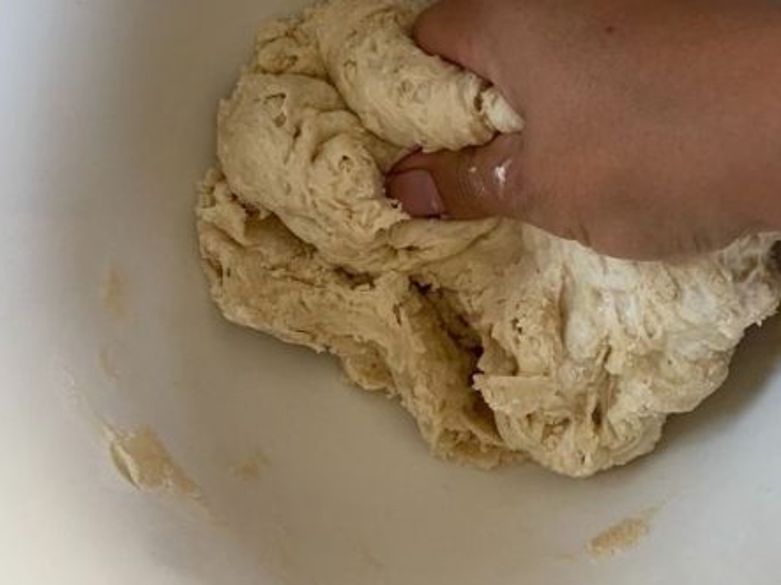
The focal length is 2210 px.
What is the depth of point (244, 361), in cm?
78.0
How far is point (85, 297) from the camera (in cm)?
73.0
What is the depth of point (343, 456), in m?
0.78
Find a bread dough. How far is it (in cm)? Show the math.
Location: (442, 281)
Endpoints: (219, 108), (675, 412)
Apparent size = √((675 - 219)² + (412 - 108)²) = 548 px
Actual size ≈ 19.0 cm
Distance from the camera = focal length × actual size / apparent size = 2210 × 19.0 / 548 = 76.6 cm
